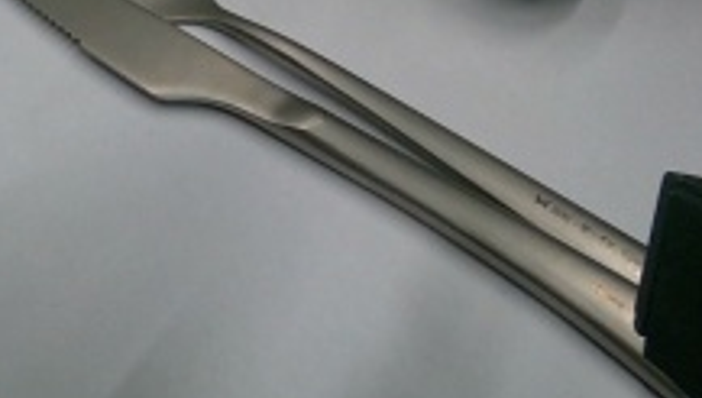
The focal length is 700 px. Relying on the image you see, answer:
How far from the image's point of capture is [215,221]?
150 millimetres

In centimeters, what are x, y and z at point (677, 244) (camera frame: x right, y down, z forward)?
(3.7, 0.5, 8.9)

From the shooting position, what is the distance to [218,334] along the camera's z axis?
13.7 cm

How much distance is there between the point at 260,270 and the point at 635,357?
0.075 meters

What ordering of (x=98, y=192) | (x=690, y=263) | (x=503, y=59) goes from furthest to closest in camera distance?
(x=503, y=59) > (x=98, y=192) > (x=690, y=263)

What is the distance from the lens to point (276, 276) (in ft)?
0.481

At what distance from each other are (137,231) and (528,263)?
8.2cm

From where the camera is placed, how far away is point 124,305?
135 millimetres

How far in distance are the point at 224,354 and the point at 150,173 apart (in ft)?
0.147

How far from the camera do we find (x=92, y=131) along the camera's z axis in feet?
0.511

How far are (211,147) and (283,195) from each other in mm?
20

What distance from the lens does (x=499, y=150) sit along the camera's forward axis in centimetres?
17.9

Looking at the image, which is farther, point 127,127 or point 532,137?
point 532,137

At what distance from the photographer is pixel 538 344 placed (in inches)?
5.97

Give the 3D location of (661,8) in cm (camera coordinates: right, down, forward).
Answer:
(9.2, -5.8, 22.5)

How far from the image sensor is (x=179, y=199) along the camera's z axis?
0.496 feet

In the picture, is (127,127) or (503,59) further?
(503,59)

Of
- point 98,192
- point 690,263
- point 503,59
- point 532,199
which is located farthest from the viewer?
point 503,59

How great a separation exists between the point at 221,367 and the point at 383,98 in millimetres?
77

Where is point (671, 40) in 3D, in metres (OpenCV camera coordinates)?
(0.091, -0.046, 0.217)

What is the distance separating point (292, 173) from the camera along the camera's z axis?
0.162 m

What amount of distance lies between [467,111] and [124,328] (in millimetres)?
101
